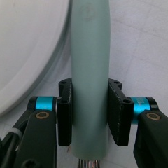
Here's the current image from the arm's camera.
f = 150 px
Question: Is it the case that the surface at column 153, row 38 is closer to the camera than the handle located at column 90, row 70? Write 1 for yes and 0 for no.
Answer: 0

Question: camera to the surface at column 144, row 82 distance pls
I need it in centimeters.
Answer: 11.3

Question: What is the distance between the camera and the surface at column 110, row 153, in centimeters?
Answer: 10.9

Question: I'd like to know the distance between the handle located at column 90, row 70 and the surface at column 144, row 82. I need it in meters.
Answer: 0.051

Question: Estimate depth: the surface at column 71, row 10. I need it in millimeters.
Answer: 104

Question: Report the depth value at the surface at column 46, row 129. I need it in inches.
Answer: 2.3

